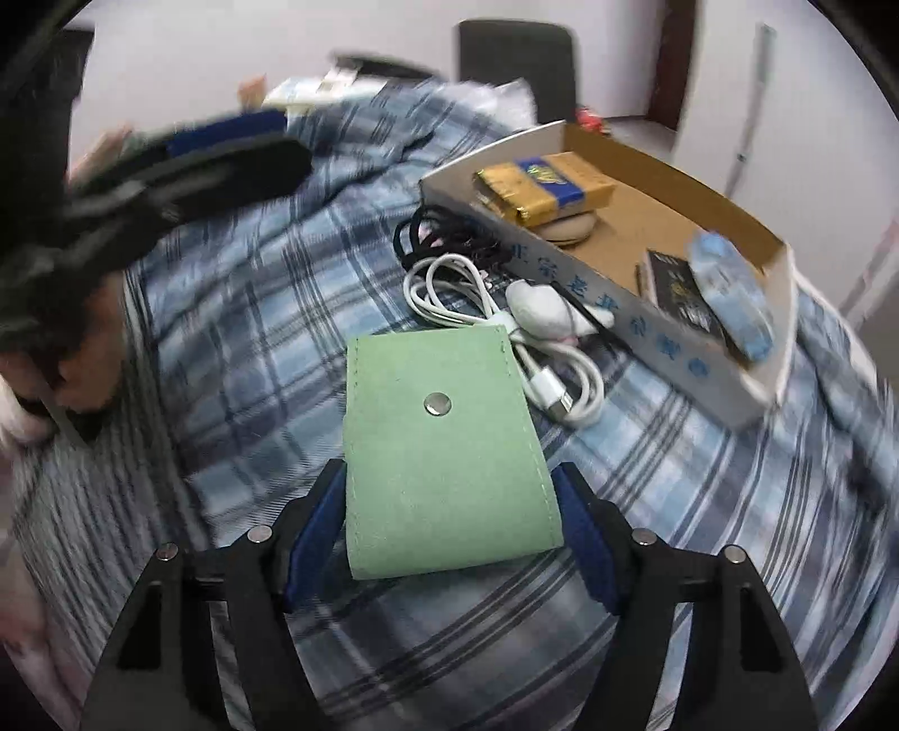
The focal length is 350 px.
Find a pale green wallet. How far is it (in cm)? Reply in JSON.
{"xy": [448, 481], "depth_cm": 11.0}
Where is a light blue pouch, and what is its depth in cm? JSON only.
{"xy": [725, 280], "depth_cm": 14.0}
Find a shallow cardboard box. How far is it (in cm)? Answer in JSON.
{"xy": [657, 209], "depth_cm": 23.3}
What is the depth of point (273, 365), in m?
0.18
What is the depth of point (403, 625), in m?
0.11
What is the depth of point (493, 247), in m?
0.18
